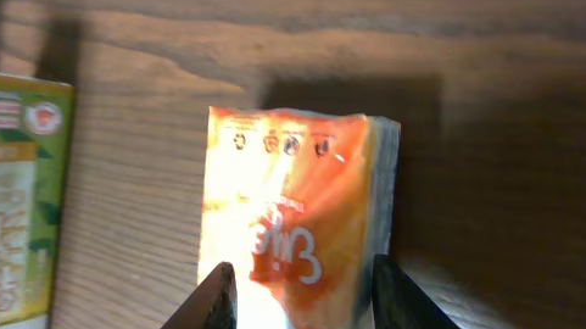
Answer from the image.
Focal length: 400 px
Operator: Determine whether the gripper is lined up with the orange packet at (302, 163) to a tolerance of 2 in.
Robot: yes
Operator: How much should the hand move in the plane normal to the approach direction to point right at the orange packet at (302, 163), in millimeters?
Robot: In the gripper's frame, pointing the fingers straight at the orange packet at (302, 163) calls for a shift of 2 mm to the right and 31 mm up.
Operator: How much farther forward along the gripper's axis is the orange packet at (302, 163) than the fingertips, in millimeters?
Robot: Along the gripper's pointing direction, the orange packet at (302, 163) lies ahead of the fingertips by 7 mm.
